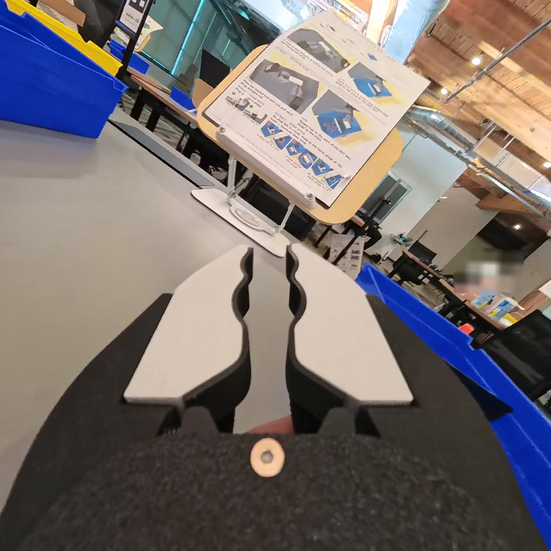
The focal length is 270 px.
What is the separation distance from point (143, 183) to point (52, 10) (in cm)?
105.3

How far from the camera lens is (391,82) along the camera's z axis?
545 millimetres

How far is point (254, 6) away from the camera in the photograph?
4.401 meters

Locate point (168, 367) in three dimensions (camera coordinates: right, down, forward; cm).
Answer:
(-2.7, 2.3, 6.9)

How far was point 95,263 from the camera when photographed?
238 mm

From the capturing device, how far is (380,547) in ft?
0.135

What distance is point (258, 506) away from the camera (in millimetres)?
45

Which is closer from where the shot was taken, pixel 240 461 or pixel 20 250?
pixel 240 461

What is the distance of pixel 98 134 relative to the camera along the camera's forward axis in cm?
45.7

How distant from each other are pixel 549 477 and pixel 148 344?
15.00 inches

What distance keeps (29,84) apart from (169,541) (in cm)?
49.3

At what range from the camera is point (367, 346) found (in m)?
0.076

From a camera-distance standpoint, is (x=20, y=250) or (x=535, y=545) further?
(x=20, y=250)

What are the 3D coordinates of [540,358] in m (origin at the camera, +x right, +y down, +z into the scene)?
(2.041, 0.638, 2.175)

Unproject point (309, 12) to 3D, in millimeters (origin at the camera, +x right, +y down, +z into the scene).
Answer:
(526, -4215, 4270)

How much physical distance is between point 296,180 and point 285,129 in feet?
0.326

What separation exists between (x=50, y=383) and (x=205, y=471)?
0.152 metres

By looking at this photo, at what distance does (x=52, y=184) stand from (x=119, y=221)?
0.075 m

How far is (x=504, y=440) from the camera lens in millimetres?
312

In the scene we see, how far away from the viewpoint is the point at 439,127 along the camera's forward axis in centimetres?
475.7
